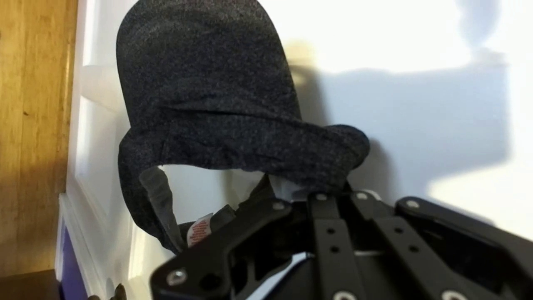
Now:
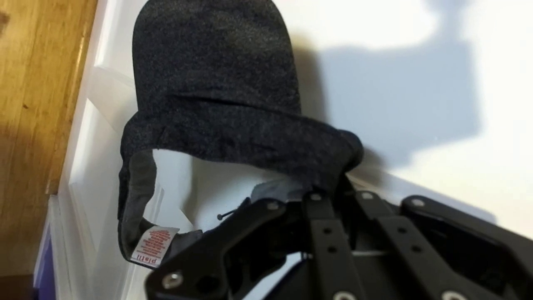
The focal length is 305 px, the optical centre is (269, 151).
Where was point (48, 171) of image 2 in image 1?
[54, 172]
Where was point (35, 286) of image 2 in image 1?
[58, 279]
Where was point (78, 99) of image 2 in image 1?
[72, 101]
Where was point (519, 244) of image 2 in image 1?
on the gripper
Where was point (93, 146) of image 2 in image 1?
[93, 135]
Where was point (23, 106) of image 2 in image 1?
[23, 113]
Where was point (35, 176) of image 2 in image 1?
[43, 177]
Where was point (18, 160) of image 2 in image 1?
[26, 164]
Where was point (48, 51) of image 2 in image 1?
[39, 60]
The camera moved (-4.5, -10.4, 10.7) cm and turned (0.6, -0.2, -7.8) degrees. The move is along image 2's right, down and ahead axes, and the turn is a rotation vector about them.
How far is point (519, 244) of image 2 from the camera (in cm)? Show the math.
Same point in image 1: it moves with the camera, so can't triangulate
Depth by eye ≈ 9.6 cm
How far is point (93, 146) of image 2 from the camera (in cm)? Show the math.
Same point in image 1: (93, 135)
Lens distortion: small
With the camera's turn undone = (93, 135) rotated by (-0.6, 0.2, 7.8) degrees = (98, 115)
Shift in y = 115 − 146 = -31 px
Pixels from centre = 115 − 151 = -36 px
Depth = (focal length × move down − pixels from centre × move ahead) ÷ shift = (305 × (-10.4) − (-36) × 10.7) ÷ (-31) = (-3172 − (-385.2)) ÷ (-31) = -2786.8 ÷ (-31) = 89.9 cm
